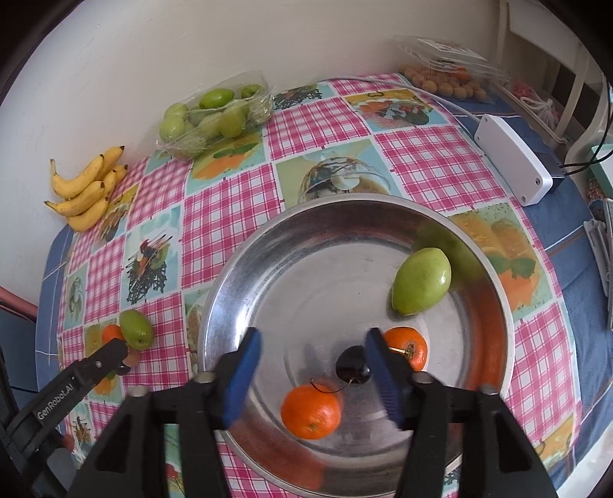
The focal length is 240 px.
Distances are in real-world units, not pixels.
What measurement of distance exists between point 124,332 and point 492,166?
45.4 centimetres

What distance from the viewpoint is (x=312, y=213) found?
18.4 cm

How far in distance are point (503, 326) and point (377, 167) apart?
0.629 feet

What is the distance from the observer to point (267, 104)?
0.846 ft

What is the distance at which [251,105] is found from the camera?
0.814 feet

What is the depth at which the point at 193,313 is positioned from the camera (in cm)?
20.8

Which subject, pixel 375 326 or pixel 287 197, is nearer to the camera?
pixel 375 326

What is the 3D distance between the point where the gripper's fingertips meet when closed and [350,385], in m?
0.07

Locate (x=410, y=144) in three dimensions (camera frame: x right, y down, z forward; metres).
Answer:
(0.117, -0.147, 0.229)

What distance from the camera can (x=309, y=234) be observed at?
0.20 meters

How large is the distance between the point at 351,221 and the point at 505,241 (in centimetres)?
15.8

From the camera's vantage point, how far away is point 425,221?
0.544 feet

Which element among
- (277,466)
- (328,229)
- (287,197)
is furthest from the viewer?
(287,197)

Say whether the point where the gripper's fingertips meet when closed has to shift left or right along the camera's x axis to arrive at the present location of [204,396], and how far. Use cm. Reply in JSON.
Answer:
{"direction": "left", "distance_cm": 3.6}

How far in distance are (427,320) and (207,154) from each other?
13.78 inches

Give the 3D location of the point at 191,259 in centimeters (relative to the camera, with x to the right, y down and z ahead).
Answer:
(-13.0, -1.1, 23.2)

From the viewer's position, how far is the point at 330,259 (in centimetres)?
19.8

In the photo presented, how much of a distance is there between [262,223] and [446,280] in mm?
173

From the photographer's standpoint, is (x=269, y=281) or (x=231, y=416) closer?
(x=231, y=416)

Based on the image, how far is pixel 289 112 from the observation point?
0.982 feet

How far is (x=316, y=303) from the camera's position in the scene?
0.19 metres

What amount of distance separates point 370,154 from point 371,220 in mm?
99

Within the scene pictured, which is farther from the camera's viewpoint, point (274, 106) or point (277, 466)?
point (274, 106)

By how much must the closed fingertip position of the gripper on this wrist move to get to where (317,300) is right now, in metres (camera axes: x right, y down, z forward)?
(0.004, -0.012, 0.060)

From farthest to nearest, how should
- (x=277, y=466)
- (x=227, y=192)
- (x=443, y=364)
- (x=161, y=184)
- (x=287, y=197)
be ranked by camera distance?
(x=161, y=184)
(x=227, y=192)
(x=287, y=197)
(x=443, y=364)
(x=277, y=466)

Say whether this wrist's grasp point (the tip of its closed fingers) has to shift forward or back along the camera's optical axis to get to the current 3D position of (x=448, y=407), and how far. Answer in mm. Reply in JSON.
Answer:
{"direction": "back", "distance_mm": 74}

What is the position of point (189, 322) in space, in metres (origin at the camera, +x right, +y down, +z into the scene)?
(-0.119, 0.052, 0.206)
